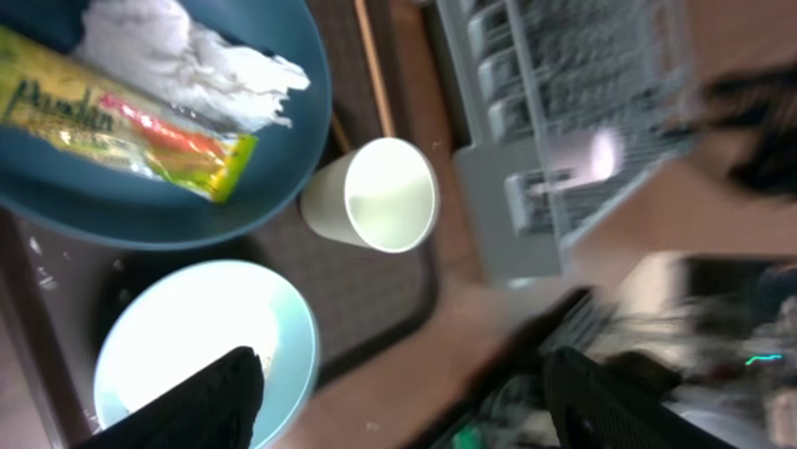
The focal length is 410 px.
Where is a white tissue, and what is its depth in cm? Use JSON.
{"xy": [153, 49], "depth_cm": 23.0}
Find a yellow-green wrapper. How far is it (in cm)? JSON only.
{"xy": [101, 122], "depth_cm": 21.4}
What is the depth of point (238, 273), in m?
0.247
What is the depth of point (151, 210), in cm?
23.7
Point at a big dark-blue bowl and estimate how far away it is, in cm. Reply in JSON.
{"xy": [117, 210], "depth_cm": 22.3}
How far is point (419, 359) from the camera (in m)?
0.391
